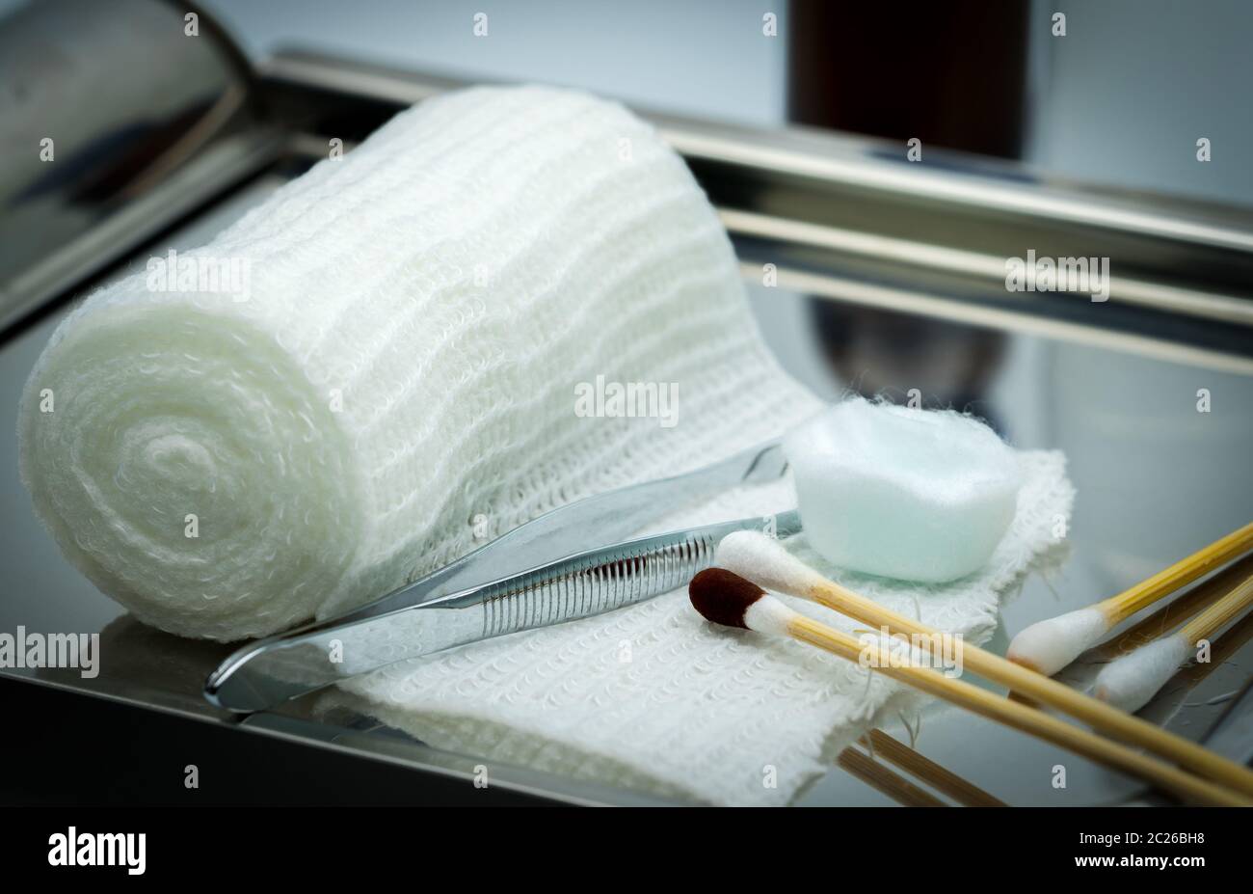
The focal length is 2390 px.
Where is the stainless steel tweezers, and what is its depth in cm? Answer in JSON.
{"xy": [510, 587], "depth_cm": 30.3}
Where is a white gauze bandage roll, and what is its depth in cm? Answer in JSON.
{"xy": [388, 364], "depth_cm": 30.5}
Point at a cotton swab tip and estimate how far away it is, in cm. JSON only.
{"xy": [1057, 639], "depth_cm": 29.7}
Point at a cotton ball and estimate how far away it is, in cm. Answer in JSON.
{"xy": [903, 491], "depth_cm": 31.0}
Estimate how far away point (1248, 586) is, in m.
0.317
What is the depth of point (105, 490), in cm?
30.4
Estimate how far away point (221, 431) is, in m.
0.297
